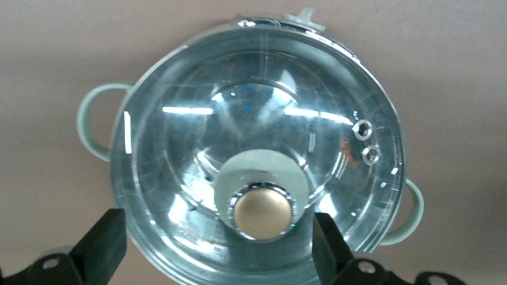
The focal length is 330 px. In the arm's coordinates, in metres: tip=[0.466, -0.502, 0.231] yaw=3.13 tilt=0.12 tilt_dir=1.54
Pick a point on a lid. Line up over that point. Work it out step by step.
Lid: at (263, 85)
Going straight down, the gripper lands at: (225, 178)
Error right in the image ≈ 0.033 m
Error up in the image ≈ 0.046 m
Image right, in the arm's axes = (cos(yaw), sin(yaw)) = (cos(3.13), sin(3.13)) = (-1.000, 0.012)
Image up, in the arm's axes = (-sin(yaw), cos(yaw)) = (-0.012, -1.000)
Move = error right * image right + error up * image up = 0.033 * (-1.000, 0.012) + 0.046 * (-0.012, -1.000) = (-0.034, -0.046) m
Goal = tip + move = (0.466, -0.502) + (-0.034, -0.046) = (0.432, -0.548) m
Distance to move = sqrt((-0.034)^2 + (-0.046)^2) = 0.057 m
Lined up before the move (within 0.02 m)? 0.057 >= 0.02, so no
